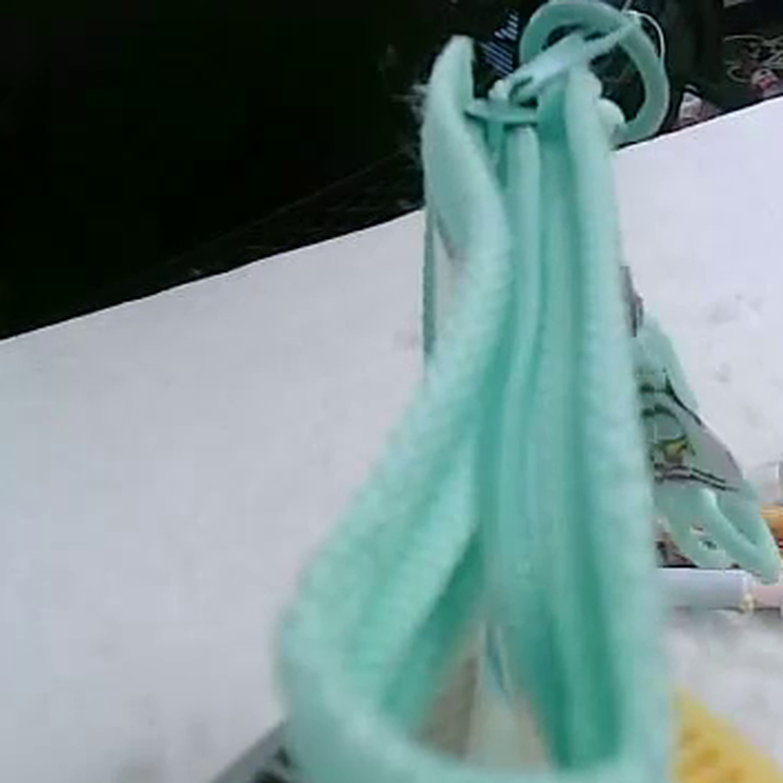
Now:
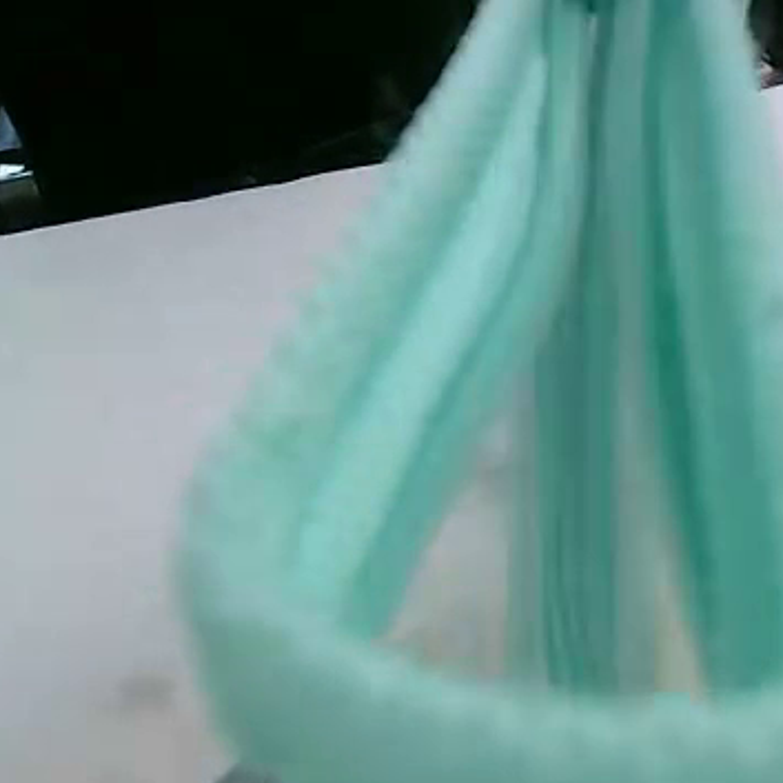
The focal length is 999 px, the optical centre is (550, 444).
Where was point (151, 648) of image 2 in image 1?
[141, 732]
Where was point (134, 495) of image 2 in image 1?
[111, 587]
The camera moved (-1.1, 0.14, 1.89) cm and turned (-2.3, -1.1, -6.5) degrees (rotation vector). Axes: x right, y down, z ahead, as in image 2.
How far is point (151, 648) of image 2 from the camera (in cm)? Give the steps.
In image 1: (141, 732)
Lens distortion: small
Corrected for the turn = (141, 732) rotated by (2.3, 1.1, 6.5) degrees = (140, 641)
Shift in x = 140 − 151 = -11 px
Pixels from centre = 140 − 550 = -410 px
Depth = (focal length × move right − pixels from centre × move ahead) ÷ shift = (999 × (-1.1) − (-410) × 1.89) ÷ (-11) = (-1098.9 − (-774.9)) ÷ (-11) = -324 ÷ (-11) = 29.5 cm
